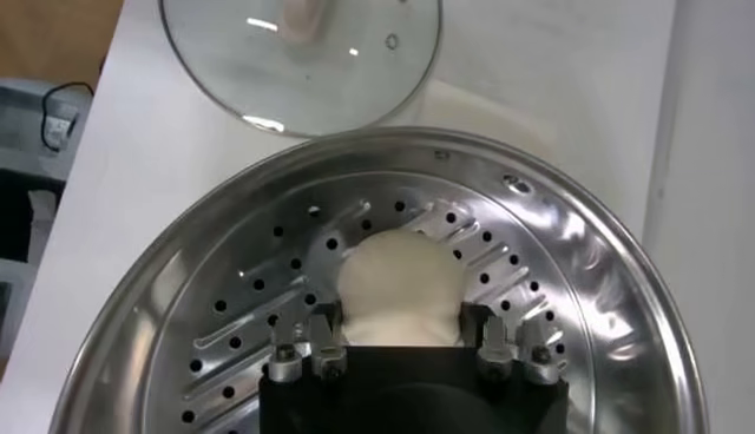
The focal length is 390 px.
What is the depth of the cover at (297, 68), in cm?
39.6
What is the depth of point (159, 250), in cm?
16.1
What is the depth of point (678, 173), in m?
0.459
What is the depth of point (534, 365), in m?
0.144
